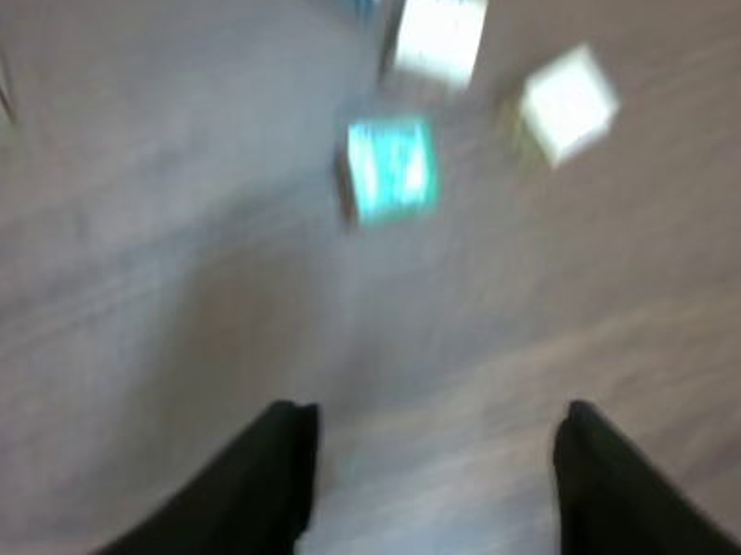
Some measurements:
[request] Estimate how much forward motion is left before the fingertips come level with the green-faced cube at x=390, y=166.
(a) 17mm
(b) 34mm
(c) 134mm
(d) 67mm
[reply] c
